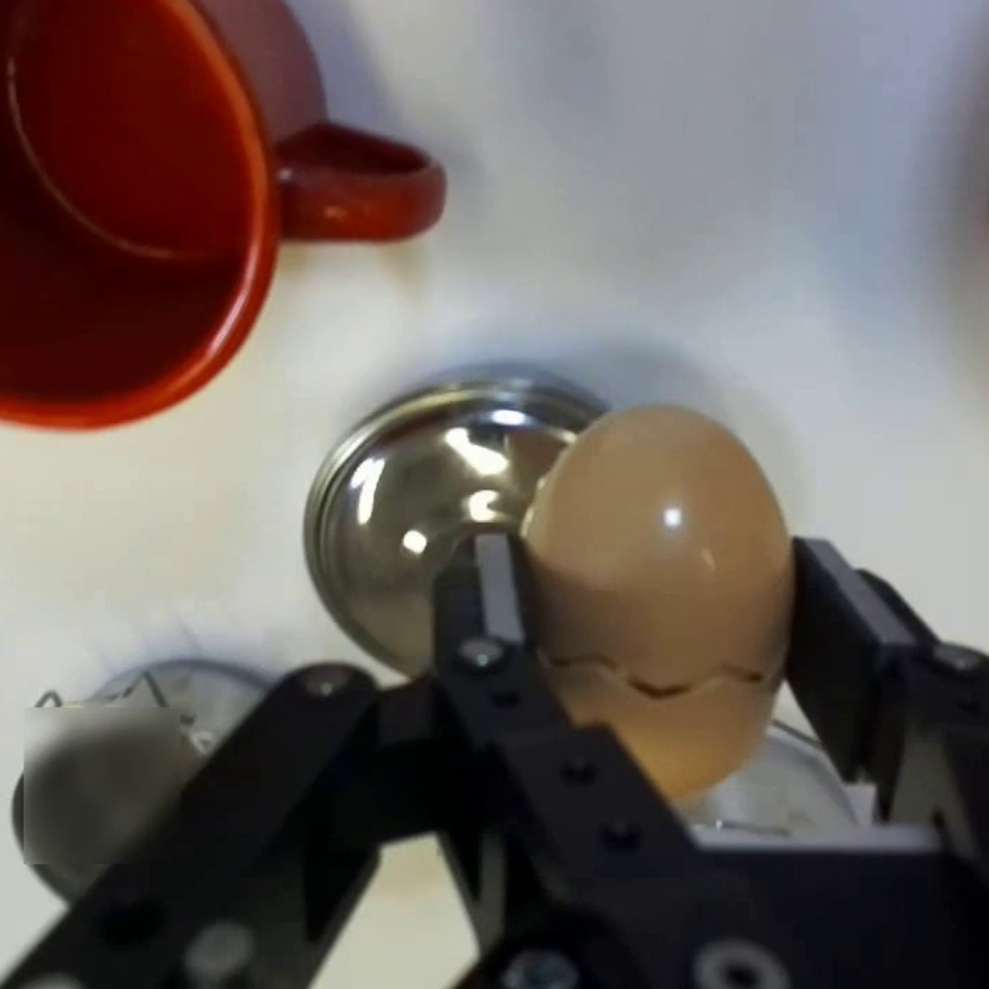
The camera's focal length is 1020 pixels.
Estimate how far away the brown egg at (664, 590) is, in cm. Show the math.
True span ≈ 6.2 cm
Opposite edges: (637, 408), (695, 791)
Span in the image = √((695 − 637)² + (791 − 408)²) = 387 px
Depth = focal length × true span ÷ span in the image = 1020 × 6.2 ÷ 387 = 16.3 cm
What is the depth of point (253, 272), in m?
0.176
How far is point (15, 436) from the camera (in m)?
0.292
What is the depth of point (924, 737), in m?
0.111
